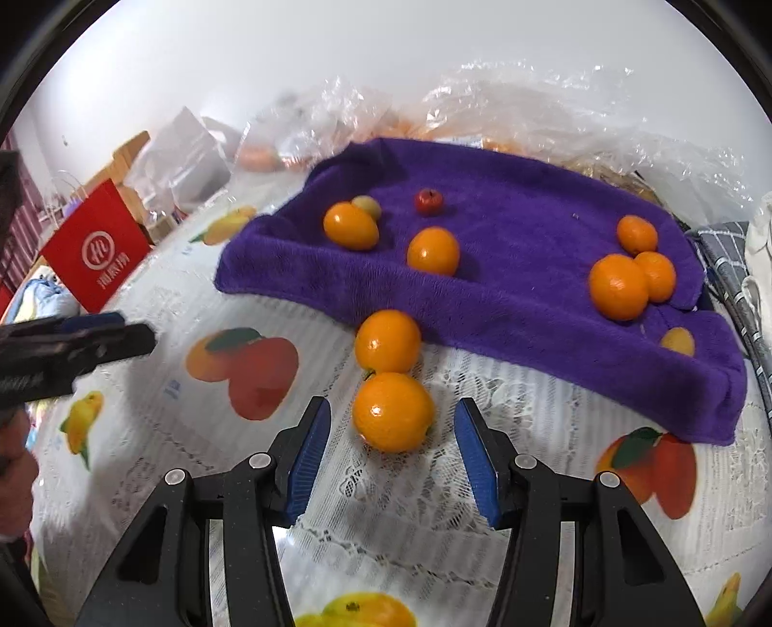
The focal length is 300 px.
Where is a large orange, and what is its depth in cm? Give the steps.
Position in the image: (387, 345)
Edges: (354, 341), (420, 341)
Size in pixels = 420 - 354 = 66 px
True size ≈ 3.0 cm
Distance from the camera = focal length * true size / size in pixels = 300 * 3.0 / 66 = 13.6 cm
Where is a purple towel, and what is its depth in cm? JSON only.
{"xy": [531, 225], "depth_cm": 21.5}
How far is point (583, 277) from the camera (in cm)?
17.5
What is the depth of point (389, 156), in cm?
27.4
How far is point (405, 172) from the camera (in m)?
0.28
